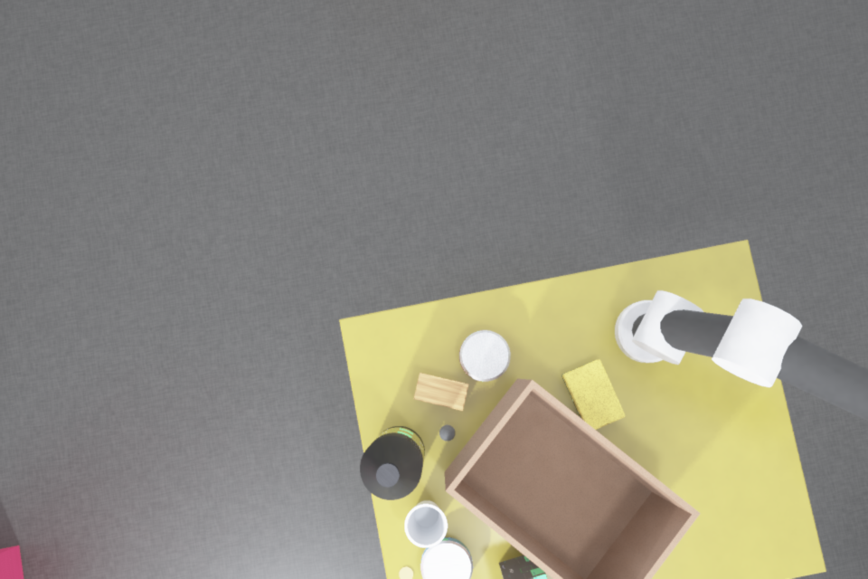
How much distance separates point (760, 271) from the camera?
2.157 metres

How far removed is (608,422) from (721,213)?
1039 millimetres

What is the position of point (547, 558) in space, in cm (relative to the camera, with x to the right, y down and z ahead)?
(17.1, 40.5, 122.8)

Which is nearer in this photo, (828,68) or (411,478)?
(411,478)

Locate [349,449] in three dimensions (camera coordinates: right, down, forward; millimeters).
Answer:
(-219, 414, 2116)

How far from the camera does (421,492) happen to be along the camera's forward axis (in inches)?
53.91

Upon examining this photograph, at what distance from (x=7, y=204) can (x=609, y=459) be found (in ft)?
5.677

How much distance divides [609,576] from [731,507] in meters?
0.260

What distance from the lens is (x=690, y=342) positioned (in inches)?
45.08

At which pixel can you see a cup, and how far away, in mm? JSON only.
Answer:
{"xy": [426, 525], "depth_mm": 1360}

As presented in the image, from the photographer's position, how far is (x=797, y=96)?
7.231 feet

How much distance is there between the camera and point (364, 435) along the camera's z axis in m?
1.379

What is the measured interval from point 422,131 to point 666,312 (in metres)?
1.145

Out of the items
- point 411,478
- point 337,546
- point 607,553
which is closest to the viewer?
point 411,478

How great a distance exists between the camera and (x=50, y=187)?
2.189 metres

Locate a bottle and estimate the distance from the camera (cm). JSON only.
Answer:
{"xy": [393, 463], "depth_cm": 108.5}

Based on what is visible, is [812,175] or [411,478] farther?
[812,175]

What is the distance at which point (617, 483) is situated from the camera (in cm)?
136.6

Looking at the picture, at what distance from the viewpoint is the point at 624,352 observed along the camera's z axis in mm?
1378
